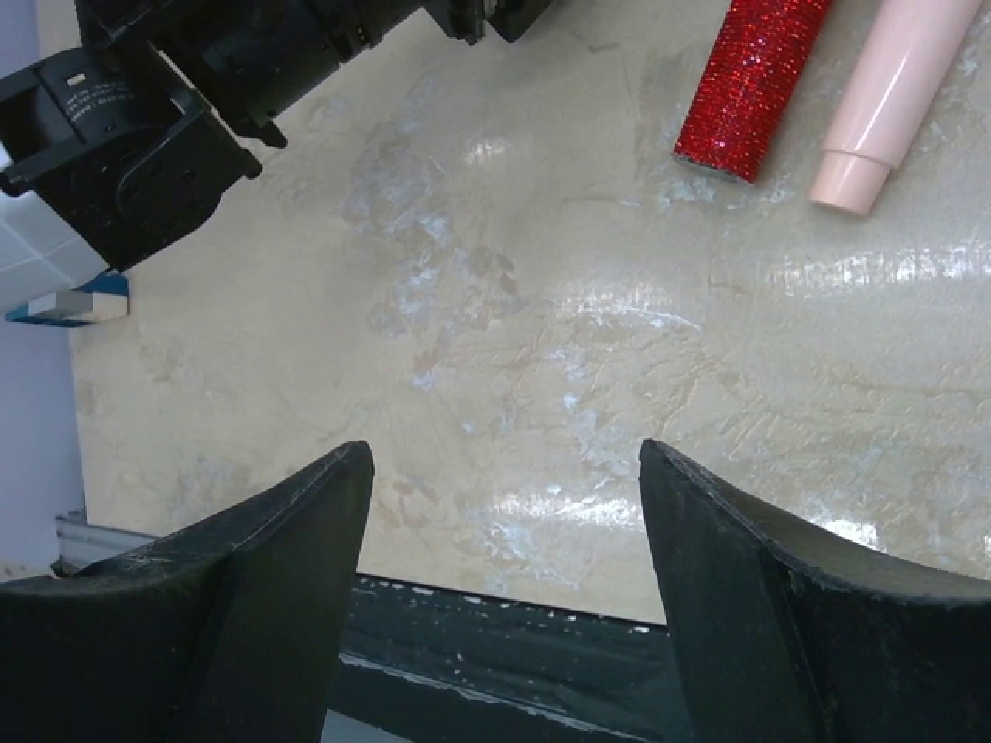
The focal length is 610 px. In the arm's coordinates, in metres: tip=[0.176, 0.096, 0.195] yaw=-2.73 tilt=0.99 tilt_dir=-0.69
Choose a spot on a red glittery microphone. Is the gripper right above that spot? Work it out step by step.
Red glittery microphone: at (762, 50)
Where the gripper would land: (718, 406)
Gap right in the image ~ 0.028 m
Gap up in the image ~ 0.149 m
Image right, in the arm's axes = (cos(yaw), sin(yaw)) = (cos(-2.73), sin(-2.73)) = (-0.916, -0.400)
Image up, in the arm's axes = (-sin(yaw), cos(yaw)) = (0.400, -0.916)
Move = gap right * image right + gap up * image up = 0.028 * (-0.916, -0.400) + 0.149 * (0.400, -0.916) = (0.034, -0.148) m
New position = tip + move = (0.176, 0.096) + (0.034, -0.148) = (0.210, -0.052) m
Length of the move = sqrt(0.034**2 + (-0.148)**2) = 0.152 m
Lined up (within 0.02 m)? 0.152 >= 0.02, so no
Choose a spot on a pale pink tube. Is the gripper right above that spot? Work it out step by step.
Pale pink tube: at (917, 34)
Where the gripper would land: (718, 406)
Gap right in the image ~ 0.080 m
Gap up in the image ~ 0.142 m
Image right, in the arm's axes = (cos(yaw), sin(yaw)) = (cos(-2.73), sin(-2.73)) = (-0.916, -0.400)
Image up, in the arm's axes = (-sin(yaw), cos(yaw)) = (0.400, -0.916)
Move = gap right * image right + gap up * image up = 0.080 * (-0.916, -0.400) + 0.142 * (0.400, -0.916) = (-0.016, -0.162) m
New position = tip + move = (0.176, 0.096) + (-0.016, -0.162) = (0.160, -0.066) m
Length of the move = sqrt((-0.016)**2 + (-0.162)**2) = 0.163 m
Lined up (within 0.02 m)? 0.163 >= 0.02, so no
